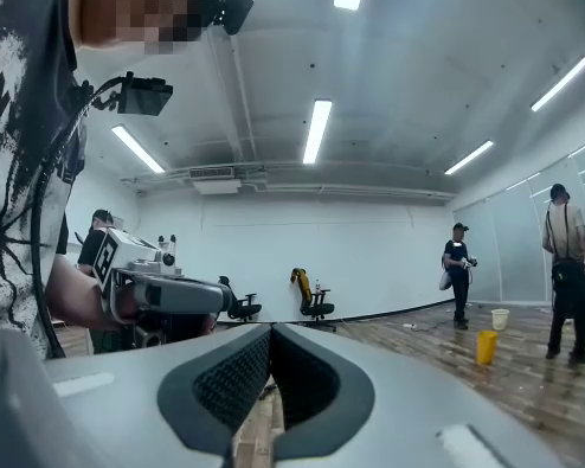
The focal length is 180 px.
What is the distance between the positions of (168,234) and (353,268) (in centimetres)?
428.8

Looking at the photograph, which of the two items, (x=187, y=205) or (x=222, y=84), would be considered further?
(x=187, y=205)

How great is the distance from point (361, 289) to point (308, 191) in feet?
7.994

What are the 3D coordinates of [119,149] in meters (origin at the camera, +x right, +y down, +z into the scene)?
(-3.122, -1.581, 2.239)

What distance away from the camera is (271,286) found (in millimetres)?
3600

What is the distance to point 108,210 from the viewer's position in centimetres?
258.6

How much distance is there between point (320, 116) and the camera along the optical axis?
6.361 feet

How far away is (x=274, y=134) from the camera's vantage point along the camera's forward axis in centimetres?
306.1

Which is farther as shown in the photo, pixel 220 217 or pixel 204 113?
pixel 220 217

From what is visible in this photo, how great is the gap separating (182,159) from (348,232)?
3.927 meters

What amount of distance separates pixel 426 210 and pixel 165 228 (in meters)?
6.711

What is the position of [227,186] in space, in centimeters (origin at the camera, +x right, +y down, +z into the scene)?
(-131.7, -98.6, 347.9)

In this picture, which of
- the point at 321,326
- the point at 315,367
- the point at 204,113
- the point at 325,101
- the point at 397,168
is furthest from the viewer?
the point at 397,168

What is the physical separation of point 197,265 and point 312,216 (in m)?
2.775

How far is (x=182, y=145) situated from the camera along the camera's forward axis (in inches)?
110.21

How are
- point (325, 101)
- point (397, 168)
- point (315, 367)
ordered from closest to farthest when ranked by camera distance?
point (315, 367)
point (325, 101)
point (397, 168)

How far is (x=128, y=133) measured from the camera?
160.0 cm

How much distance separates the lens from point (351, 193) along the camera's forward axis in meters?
3.917

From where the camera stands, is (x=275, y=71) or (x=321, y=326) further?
(x=321, y=326)

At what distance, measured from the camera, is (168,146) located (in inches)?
107.19

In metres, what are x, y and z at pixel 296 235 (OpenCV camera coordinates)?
(0.092, 0.024, 3.889)

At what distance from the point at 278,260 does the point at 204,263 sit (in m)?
1.628

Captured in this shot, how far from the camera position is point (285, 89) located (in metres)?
2.220
